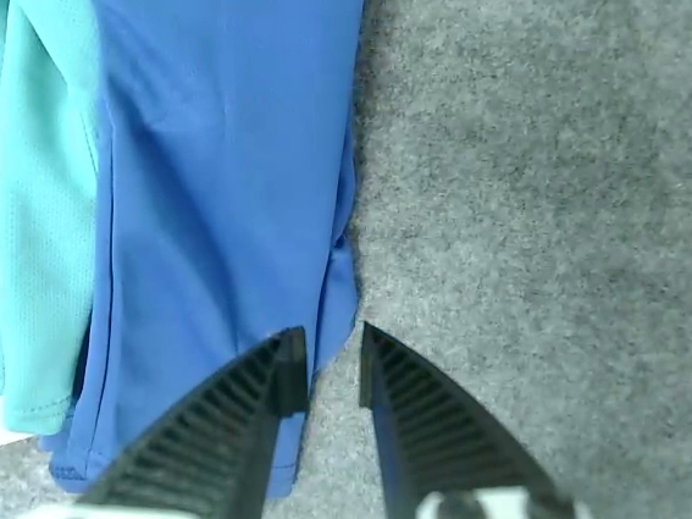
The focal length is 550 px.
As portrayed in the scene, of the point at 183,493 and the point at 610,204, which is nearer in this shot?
the point at 183,493

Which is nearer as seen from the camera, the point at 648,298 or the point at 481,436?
the point at 481,436

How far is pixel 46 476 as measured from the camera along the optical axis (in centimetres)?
26.1

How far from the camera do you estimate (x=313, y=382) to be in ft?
0.813

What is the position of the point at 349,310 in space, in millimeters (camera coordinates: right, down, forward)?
(2, 22, 232)

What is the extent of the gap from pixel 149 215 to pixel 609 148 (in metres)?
0.183

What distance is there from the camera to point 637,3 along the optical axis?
22.1 centimetres

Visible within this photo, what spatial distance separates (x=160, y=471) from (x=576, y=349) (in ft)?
0.677

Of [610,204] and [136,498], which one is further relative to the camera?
[610,204]

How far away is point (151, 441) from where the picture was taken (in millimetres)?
92

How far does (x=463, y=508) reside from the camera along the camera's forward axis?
7.2 centimetres

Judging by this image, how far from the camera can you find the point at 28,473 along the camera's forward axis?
260 millimetres

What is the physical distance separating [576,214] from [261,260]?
5.29 inches

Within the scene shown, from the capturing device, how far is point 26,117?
0.530ft

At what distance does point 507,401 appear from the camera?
0.820 feet

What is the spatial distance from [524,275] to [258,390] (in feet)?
0.539

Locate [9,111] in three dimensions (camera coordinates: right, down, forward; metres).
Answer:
(-0.099, -0.043, 0.160)
